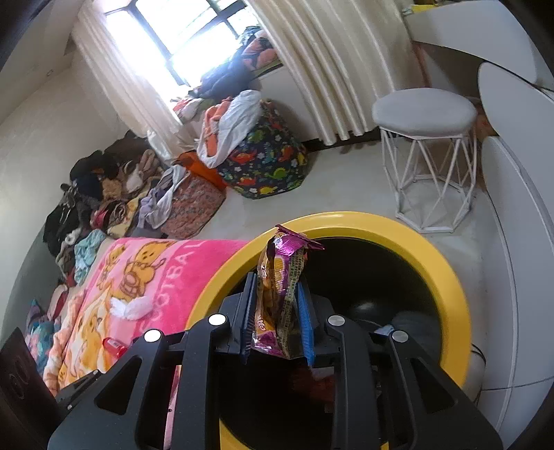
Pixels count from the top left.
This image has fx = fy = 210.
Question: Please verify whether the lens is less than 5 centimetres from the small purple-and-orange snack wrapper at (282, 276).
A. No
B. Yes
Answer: A.

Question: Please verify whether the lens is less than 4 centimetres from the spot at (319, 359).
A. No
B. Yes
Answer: A.

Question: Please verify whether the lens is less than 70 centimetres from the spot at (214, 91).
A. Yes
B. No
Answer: B.

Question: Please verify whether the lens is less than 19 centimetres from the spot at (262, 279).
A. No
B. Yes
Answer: B.

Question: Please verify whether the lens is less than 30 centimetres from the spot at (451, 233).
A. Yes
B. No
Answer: B.

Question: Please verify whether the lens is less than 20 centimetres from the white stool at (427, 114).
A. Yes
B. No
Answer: B.

